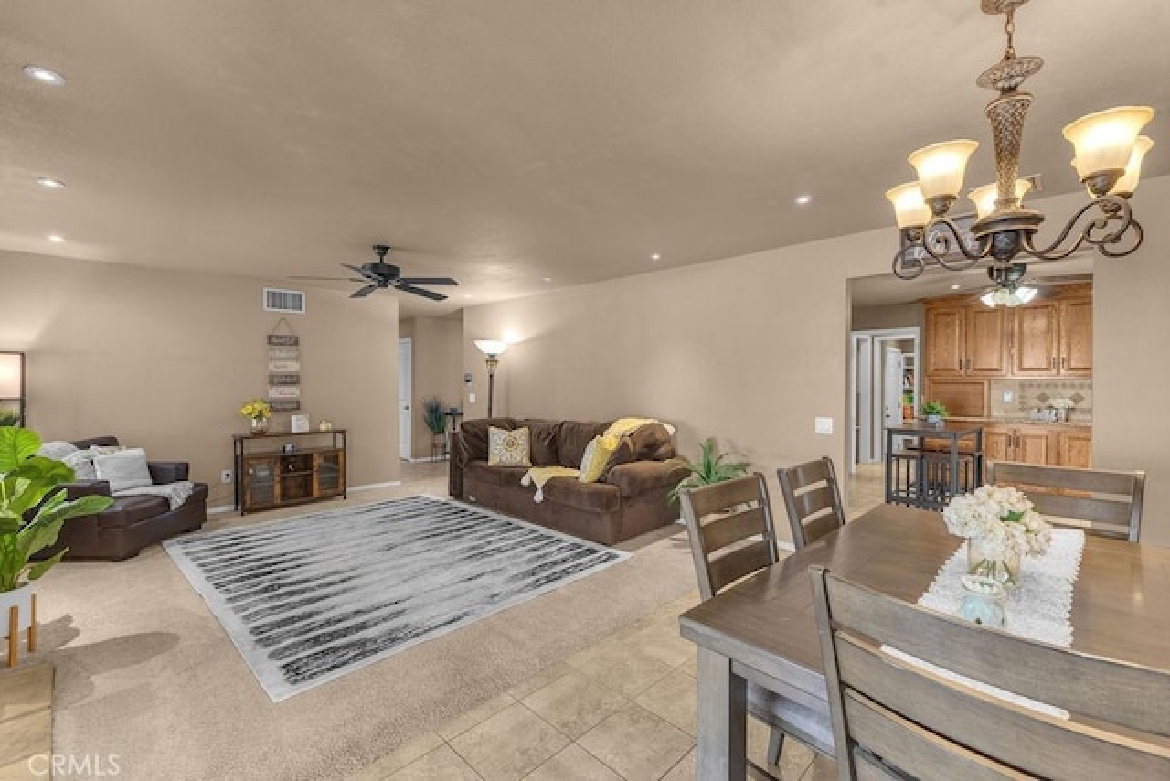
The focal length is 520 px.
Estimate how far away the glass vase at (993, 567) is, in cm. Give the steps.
Edges: (965, 556), (1020, 570)
Actual size ≈ 15.4 cm
Size in pixels = sqrt((1020 - 965)^2 + (570 - 556)^2) = 57 px
Depth = focal length * actual size / size in pixels = 520 * 15.4 / 57 = 140.5 cm
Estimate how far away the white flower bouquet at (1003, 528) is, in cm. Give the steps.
Edges: (972, 490), (1016, 582)
Actual size ≈ 28.1 cm
Size in pixels = sqrt((1016 - 972)^2 + (582 - 490)^2) = 102 px
Depth = focal length * actual size / size in pixels = 520 * 28.1 / 102 = 143.3 cm
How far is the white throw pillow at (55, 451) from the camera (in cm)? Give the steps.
Edges: (41, 445), (78, 450)
Actual size ≈ 31.2 cm
Size in pixels = sqrt((78 - 41)^2 + (450 - 445)^2) = 37 px
Depth = focal length * actual size / size in pixels = 520 * 31.2 / 37 = 438.5 cm
